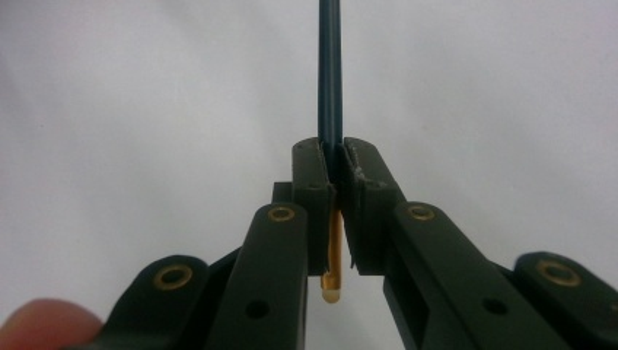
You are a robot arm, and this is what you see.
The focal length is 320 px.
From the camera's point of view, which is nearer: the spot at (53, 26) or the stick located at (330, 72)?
The stick located at (330, 72).

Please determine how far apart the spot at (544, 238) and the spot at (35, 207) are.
About 25.8cm.

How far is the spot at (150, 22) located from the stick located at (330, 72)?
About 15.5cm.

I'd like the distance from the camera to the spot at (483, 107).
About 16.8cm.

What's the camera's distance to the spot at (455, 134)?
About 16.5cm.

